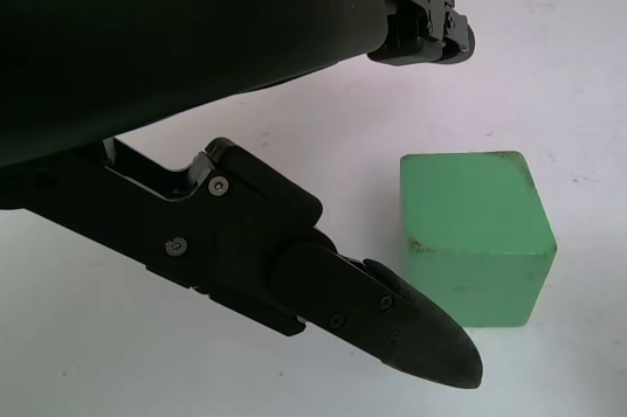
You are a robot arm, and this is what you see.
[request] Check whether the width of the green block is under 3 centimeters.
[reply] No
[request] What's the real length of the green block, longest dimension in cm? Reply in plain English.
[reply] A ruler laid along the green block would read about 6.2 centimeters.
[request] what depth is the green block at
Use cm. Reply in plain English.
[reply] The green block lies at roughly 13.8 centimeters from the camera.
